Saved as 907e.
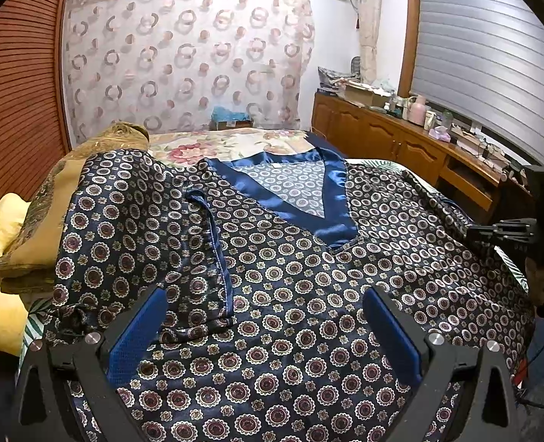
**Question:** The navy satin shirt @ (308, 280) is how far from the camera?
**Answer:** 0.204 metres

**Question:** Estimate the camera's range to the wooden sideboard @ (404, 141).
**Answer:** 1.359 metres

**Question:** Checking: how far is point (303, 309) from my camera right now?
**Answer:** 0.178 metres

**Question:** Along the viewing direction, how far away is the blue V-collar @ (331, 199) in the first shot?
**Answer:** 0.328 metres

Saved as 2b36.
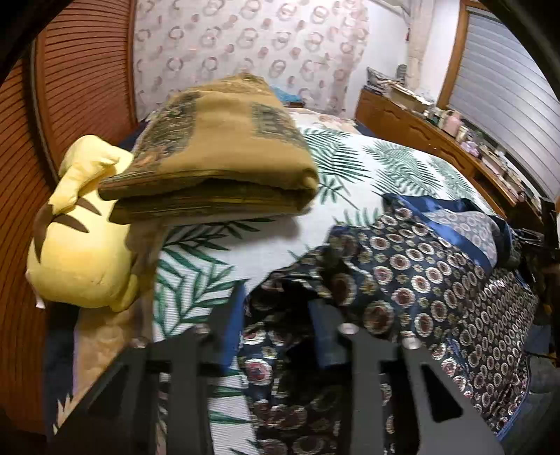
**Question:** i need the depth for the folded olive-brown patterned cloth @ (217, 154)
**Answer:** 0.129 metres

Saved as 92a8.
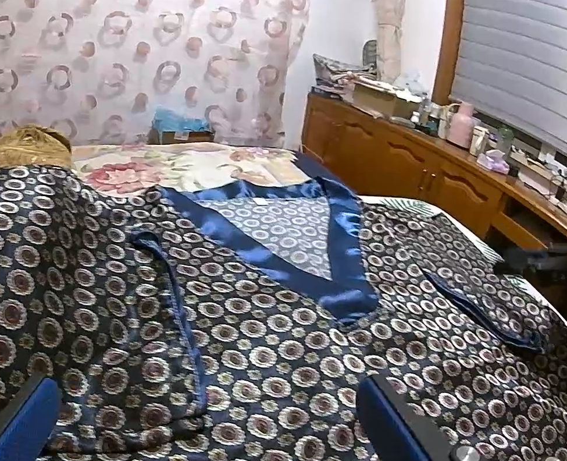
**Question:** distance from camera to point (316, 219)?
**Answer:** 0.407 metres

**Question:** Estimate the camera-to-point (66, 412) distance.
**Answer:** 0.134 metres

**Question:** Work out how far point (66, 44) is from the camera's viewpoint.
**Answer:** 1.526 metres

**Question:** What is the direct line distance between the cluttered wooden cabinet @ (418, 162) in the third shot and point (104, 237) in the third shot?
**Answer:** 1.646 metres

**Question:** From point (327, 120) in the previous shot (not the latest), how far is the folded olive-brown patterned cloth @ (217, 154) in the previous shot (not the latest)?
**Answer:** 1.434 metres

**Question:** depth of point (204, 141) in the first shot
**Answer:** 1.261 metres

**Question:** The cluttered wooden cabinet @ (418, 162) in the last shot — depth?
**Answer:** 1.647 metres

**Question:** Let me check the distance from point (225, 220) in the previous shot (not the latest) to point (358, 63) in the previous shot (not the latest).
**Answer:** 2.481 metres

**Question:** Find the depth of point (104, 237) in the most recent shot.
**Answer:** 0.251 metres

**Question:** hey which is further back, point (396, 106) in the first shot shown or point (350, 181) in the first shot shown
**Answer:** Point (396, 106) in the first shot shown

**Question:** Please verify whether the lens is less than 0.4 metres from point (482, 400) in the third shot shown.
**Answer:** Yes

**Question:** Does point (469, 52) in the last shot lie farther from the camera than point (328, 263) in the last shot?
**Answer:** Yes

